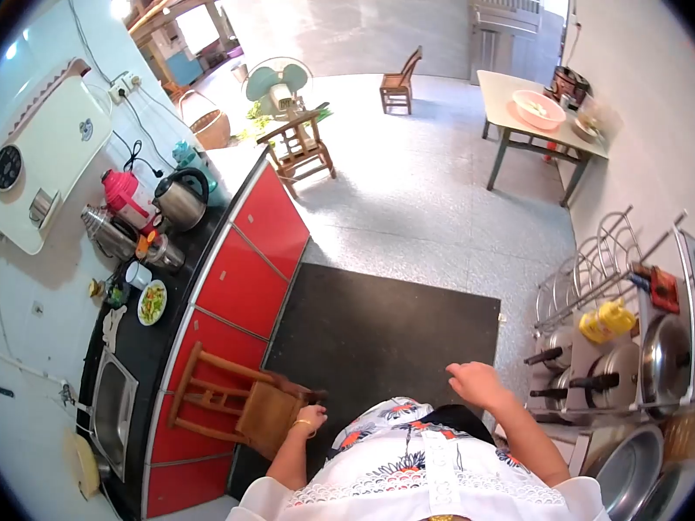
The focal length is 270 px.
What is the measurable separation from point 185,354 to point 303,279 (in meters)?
0.789

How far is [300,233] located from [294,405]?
2.914 feet

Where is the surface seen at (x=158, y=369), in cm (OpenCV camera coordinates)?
(-61.0, 34.5, 64.3)

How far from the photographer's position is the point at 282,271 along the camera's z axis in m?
1.321

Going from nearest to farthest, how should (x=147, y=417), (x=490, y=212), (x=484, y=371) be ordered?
(x=484, y=371) → (x=147, y=417) → (x=490, y=212)

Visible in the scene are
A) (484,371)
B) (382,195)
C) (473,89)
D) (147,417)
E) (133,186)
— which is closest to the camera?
(484,371)

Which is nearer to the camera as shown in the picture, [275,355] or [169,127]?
[169,127]

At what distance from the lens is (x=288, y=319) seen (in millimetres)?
1330

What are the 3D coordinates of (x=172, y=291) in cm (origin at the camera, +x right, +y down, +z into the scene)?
(-58.5, 10.0, 74.4)

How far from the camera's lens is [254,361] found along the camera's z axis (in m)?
1.156

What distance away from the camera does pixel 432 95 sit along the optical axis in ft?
6.535

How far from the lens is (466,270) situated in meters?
1.318

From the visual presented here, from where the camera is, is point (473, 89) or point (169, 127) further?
point (473, 89)

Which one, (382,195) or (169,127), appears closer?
(169,127)

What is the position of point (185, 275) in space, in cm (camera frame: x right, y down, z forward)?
(-54.6, 4.8, 77.5)

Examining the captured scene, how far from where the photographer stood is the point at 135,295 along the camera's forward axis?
2.473 feet

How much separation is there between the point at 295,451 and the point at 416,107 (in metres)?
2.340

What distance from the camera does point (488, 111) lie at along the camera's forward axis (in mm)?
1056

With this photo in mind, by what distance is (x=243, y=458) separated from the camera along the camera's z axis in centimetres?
104.2

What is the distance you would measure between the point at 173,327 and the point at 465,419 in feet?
2.794

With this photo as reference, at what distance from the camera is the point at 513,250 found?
1.301 m

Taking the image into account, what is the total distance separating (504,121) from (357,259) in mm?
1082

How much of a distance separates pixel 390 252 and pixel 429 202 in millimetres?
426
